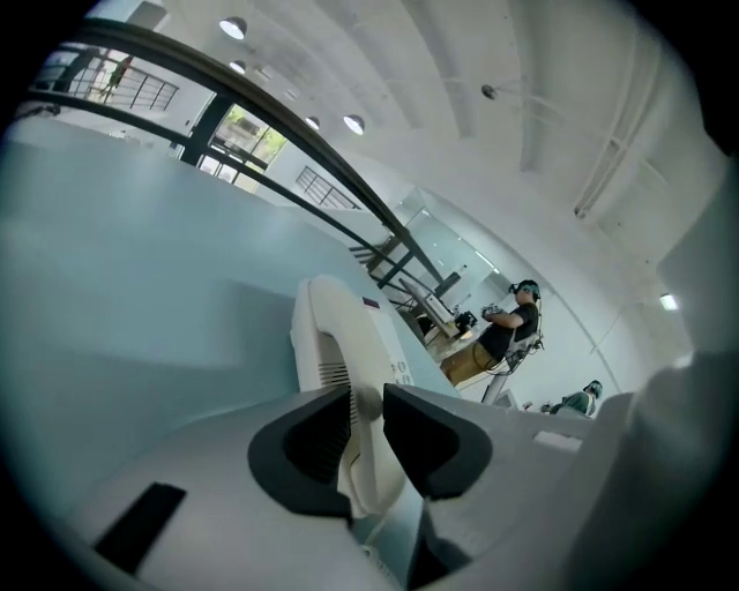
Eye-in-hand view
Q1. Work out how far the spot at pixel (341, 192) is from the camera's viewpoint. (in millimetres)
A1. 4642 mm

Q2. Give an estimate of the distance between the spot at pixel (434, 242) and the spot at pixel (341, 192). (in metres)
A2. 3.112 m

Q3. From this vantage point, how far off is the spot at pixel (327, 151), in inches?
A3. 20.4 in

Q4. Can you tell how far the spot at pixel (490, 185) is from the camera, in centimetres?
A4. 242.4 cm

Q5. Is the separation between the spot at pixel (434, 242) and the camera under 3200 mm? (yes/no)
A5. no

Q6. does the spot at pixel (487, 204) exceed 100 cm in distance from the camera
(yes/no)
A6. yes

